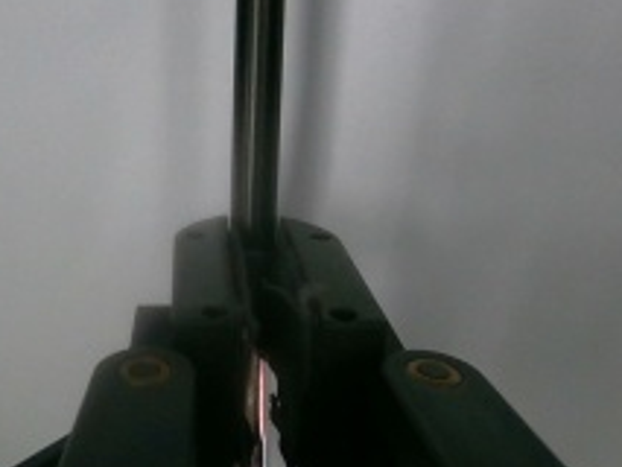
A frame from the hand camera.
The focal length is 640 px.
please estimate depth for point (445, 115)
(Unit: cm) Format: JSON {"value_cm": 13.3}
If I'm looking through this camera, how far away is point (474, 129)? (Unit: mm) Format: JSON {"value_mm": 134}
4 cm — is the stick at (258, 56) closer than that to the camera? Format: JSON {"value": false}
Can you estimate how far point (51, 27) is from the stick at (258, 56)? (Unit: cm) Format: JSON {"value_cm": 6.0}
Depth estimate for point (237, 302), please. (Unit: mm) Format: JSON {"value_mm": 82}
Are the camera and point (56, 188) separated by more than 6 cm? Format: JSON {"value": true}
